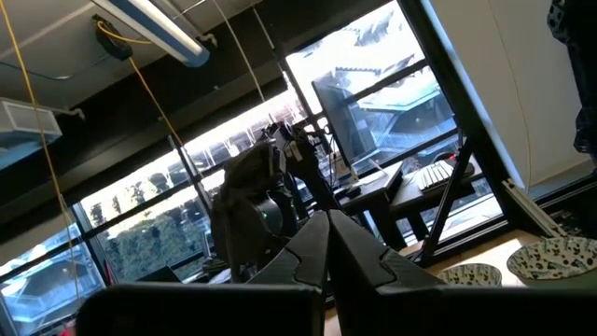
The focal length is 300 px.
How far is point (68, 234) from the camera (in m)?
3.254
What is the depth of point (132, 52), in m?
2.785
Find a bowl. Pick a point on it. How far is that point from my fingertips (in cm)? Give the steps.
Where the fingertips would meet: pixel (329, 223), depth ≈ 11.0 cm
Bowl: pixel (469, 274), depth ≈ 52.2 cm
Ahead = object depth - fingertip depth = 52.2 - 11.0 = 41.2 cm
Right of the fingertips ≈ 28.3 cm
Down from the fingertips ≈ 16.2 cm
Total distance = sqrt(ahead^2 + right^2 + down^2) = sqrt(41.2^2 + 28.3^2 + 16.2^2) = 52.5 cm
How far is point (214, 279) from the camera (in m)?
1.989
